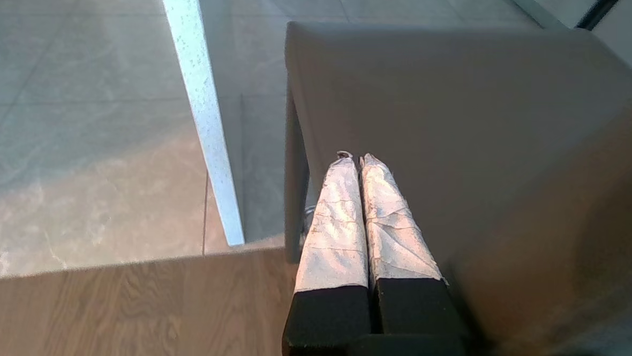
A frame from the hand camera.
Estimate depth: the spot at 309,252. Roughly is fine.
The camera is 9 cm from the spot at 309,252.
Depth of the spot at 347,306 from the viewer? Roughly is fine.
Estimated at 8 cm.
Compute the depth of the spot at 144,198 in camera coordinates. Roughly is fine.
It's about 94 cm away.
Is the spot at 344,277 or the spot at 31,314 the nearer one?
It looks like the spot at 344,277 is nearer.
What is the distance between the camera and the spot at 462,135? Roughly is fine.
Depth: 31 cm.
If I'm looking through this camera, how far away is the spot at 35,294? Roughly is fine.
It's 76 cm away.
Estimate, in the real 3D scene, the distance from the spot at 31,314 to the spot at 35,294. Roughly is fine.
It comes to 5 cm.
